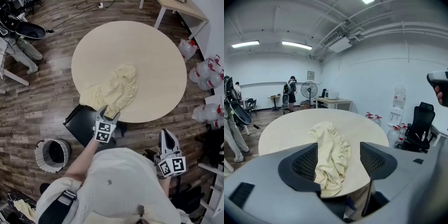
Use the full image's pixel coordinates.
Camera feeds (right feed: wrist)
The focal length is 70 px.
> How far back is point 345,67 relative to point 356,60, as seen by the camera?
0.5 meters
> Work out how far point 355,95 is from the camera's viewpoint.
2.7 meters
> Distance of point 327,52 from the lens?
3.6 meters
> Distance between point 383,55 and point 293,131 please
2.9 meters
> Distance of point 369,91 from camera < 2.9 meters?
yes
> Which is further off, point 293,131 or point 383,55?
point 383,55
